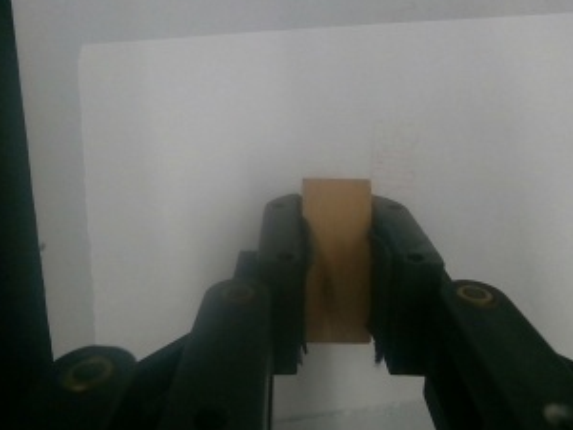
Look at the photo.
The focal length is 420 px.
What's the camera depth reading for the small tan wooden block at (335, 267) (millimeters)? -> 89 millimetres.
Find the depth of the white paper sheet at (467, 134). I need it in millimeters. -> 116 millimetres.
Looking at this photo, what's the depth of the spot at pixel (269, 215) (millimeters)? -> 88 millimetres.
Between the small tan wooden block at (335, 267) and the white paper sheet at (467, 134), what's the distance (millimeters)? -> 60 millimetres.
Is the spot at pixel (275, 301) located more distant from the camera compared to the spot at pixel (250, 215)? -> No.
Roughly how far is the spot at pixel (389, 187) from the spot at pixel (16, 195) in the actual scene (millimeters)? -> 100 millimetres.
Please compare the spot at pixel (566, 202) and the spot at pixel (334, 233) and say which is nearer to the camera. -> The spot at pixel (334, 233).
